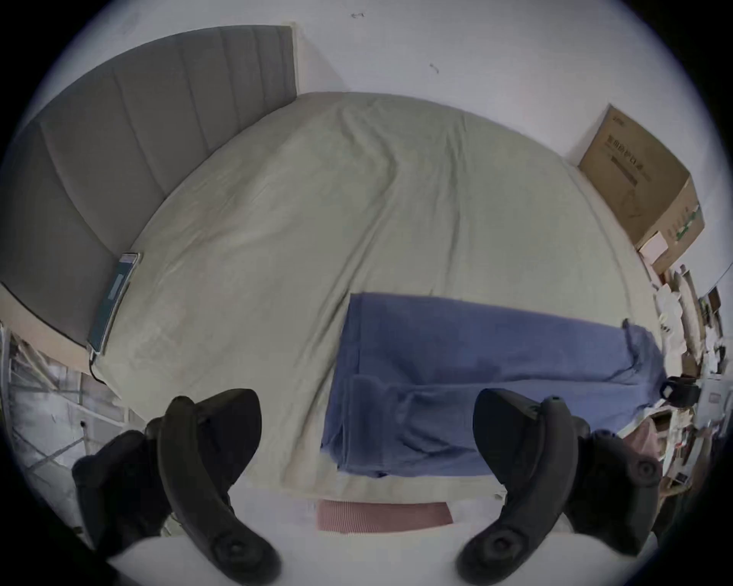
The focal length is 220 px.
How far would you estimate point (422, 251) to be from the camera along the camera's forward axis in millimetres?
234

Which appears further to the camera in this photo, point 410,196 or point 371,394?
point 410,196

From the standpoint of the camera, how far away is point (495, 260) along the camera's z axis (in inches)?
9.37

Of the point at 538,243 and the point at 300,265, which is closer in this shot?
the point at 300,265

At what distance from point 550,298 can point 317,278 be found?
293 millimetres

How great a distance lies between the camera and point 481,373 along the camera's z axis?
175 millimetres

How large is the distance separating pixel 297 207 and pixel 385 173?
14.8 cm

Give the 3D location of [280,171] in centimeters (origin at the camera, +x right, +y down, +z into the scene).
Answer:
(-14.0, -19.9, 29.9)

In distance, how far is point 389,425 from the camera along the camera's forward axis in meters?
0.15

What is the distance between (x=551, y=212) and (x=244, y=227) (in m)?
0.55

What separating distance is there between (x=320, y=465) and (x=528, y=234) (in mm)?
396

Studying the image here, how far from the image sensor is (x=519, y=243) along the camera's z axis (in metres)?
0.26

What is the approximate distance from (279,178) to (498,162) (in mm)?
475

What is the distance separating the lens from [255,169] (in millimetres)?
306

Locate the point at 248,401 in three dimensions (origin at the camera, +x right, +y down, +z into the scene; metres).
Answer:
(-0.051, 0.046, 0.077)

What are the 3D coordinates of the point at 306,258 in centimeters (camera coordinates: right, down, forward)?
(-6.3, -3.7, 21.9)

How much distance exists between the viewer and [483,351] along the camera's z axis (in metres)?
0.18

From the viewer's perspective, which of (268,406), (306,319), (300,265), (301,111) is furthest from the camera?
(301,111)

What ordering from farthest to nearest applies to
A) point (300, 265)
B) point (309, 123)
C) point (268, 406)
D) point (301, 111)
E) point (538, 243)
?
point (301, 111), point (309, 123), point (538, 243), point (300, 265), point (268, 406)

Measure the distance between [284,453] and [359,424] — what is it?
0.216 ft

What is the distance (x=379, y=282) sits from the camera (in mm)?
211

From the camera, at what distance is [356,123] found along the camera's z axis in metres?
0.42

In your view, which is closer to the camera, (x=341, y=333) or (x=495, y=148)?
(x=341, y=333)
